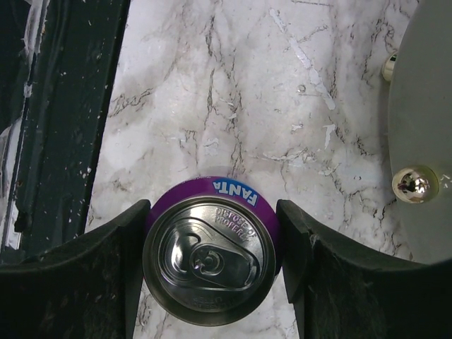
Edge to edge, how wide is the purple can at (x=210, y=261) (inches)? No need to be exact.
2 inches
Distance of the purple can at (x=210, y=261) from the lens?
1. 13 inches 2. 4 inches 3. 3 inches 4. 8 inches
2. 4 inches
